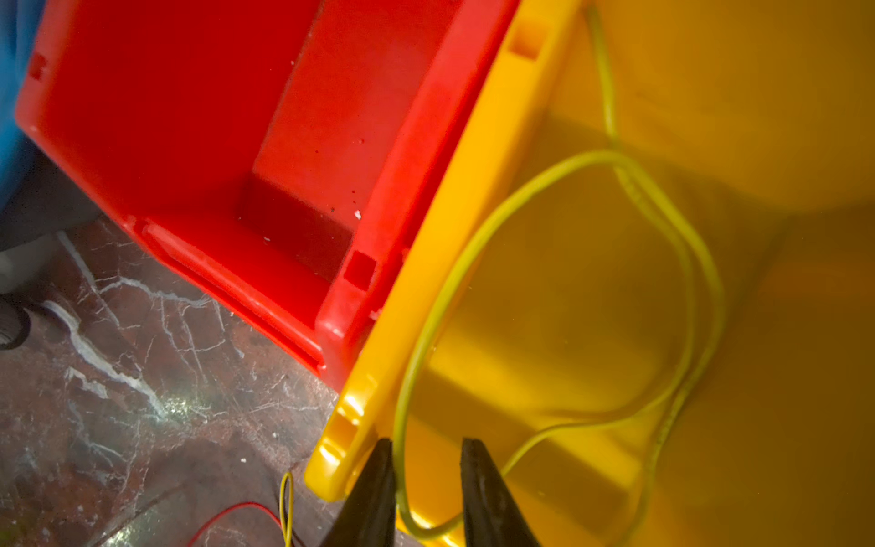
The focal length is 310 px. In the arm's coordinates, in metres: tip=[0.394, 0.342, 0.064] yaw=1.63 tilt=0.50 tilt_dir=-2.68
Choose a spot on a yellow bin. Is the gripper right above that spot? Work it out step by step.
Yellow bin: at (745, 82)
Spot straight below the gripper: (451, 391)
Gap right in the image ≈ 0.109 m
Gap up in the image ≈ 0.118 m
Image right, in the arm's axes = (cos(yaw), sin(yaw)) = (cos(1.63), sin(1.63)) = (-0.059, 0.998)
Image up, in the arm's axes = (-sin(yaw), cos(yaw)) = (-0.998, -0.059)
Move = gap right × image right + gap up × image up = 0.109 × (-0.059, 0.998) + 0.118 × (-0.998, -0.059) = (-0.124, 0.102) m
Target = tip + move = (0.394, 0.342) + (-0.124, 0.102) = (0.270, 0.444) m
Distance to move = √((-0.124)² + 0.102²) = 0.161 m
Lined up (within 0.02 m)? 0.161 ≥ 0.02, so no
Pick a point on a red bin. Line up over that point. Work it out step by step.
Red bin: at (256, 130)
Spot straight below the gripper: (451, 391)
Gap right in the image ≈ -0.097 m
Gap up in the image ≈ 0.117 m
Image right, in the arm's axes = (cos(yaw), sin(yaw)) = (cos(1.63), sin(1.63)) = (-0.059, 0.998)
Image up, in the arm's axes = (-sin(yaw), cos(yaw)) = (-0.998, -0.059)
Move = gap right × image right + gap up × image up = -0.097 × (-0.059, 0.998) + 0.117 × (-0.998, -0.059) = (-0.111, -0.104) m
Target = tip + move = (0.394, 0.342) + (-0.111, -0.104) = (0.283, 0.238) m
Distance to move = √((-0.111)² + (-0.104)²) = 0.152 m
Lined up before the move (within 0.02 m)? 0.152 ≥ 0.02, so no
